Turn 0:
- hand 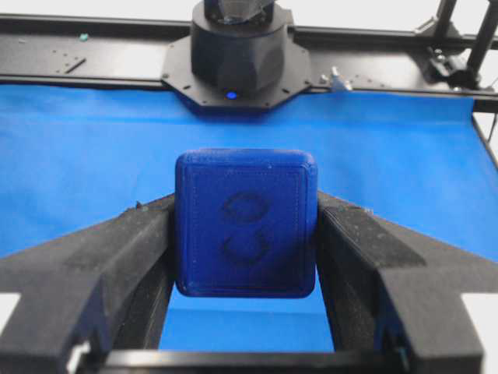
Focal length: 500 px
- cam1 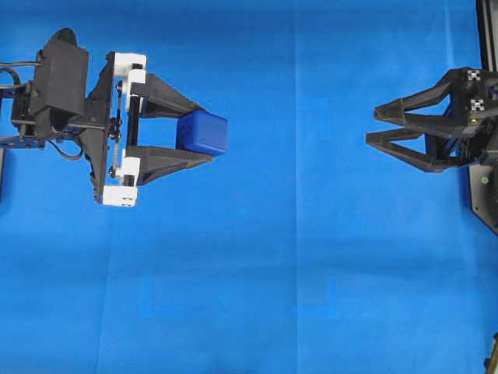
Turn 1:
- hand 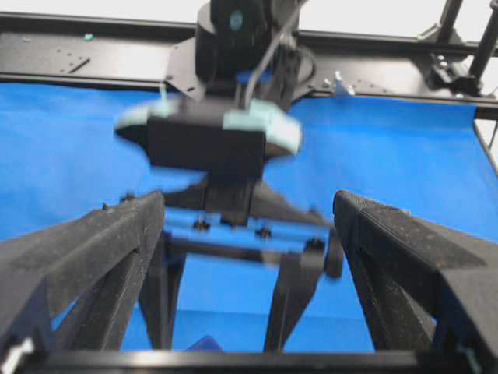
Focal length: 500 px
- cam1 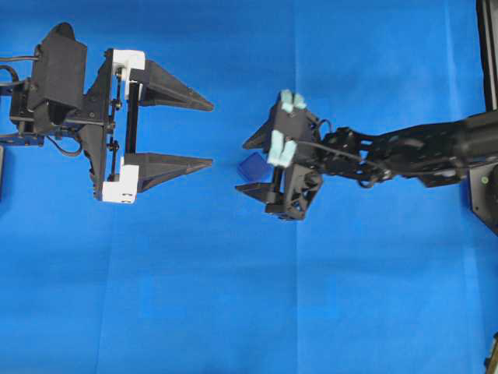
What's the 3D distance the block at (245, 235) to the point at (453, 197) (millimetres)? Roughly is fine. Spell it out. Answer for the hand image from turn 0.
Four hundred seventy-seven millimetres
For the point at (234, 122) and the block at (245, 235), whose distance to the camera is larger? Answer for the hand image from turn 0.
The point at (234, 122)
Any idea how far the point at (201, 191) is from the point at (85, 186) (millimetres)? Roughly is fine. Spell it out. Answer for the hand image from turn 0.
Four hundred thirty-five millimetres
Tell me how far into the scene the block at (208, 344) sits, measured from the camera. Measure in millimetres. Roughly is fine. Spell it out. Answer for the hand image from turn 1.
Three hundred twenty-seven millimetres
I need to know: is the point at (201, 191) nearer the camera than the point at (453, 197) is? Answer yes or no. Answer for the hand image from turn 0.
Yes
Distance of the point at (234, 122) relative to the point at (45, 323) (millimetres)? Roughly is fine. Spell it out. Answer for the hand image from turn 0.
Five hundred fifty millimetres
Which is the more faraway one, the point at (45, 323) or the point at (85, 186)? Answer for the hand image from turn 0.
The point at (85, 186)
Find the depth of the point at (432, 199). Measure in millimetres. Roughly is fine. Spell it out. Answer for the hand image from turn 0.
Five hundred forty-seven millimetres
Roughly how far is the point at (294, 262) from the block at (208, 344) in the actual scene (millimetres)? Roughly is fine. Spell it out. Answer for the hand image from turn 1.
Ninety-six millimetres
